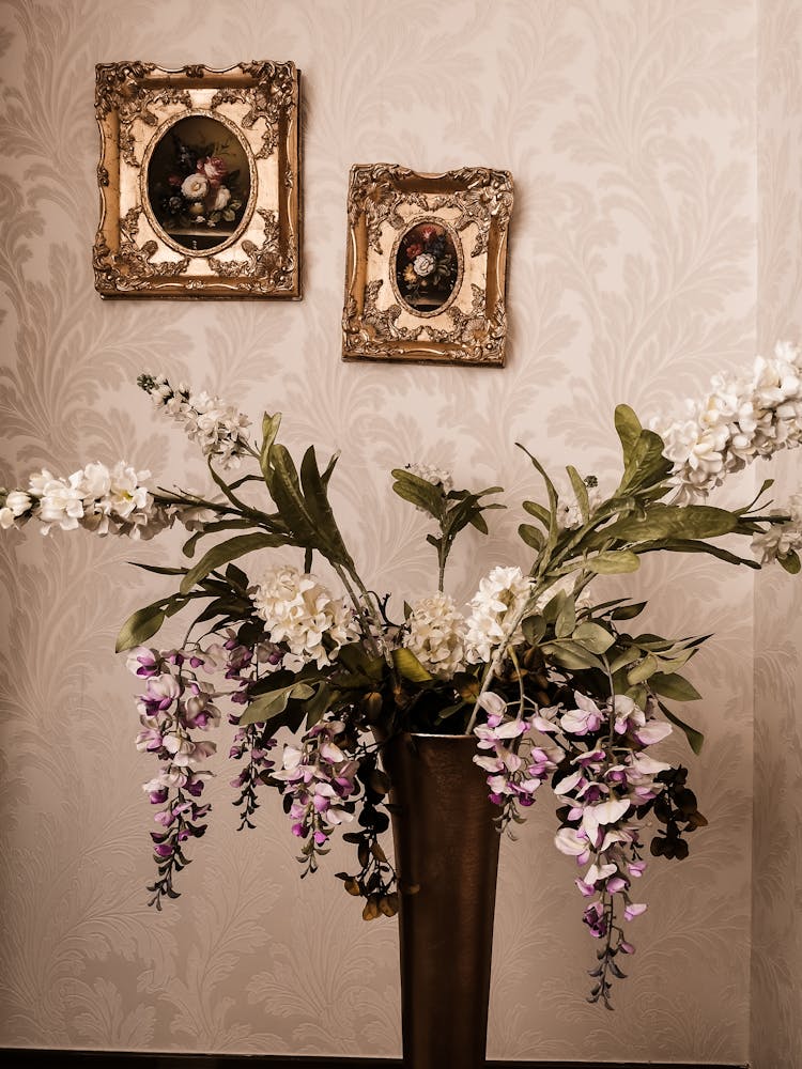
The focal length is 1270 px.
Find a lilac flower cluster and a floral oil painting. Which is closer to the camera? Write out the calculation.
Lilac flower cluster: at (587, 795), depth ≈ 149.5 cm
Floral oil painting: at (426, 264), depth ≈ 208.9 cm
Depths: 149.5 < 208.9
Closer to the camera: lilac flower cluster
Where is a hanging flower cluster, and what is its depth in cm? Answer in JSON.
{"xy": [319, 784], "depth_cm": 154.6}
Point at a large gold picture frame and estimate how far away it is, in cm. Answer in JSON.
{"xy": [198, 181], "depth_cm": 210.2}
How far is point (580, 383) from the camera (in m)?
2.097
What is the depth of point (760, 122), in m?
2.078
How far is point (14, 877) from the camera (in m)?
2.092
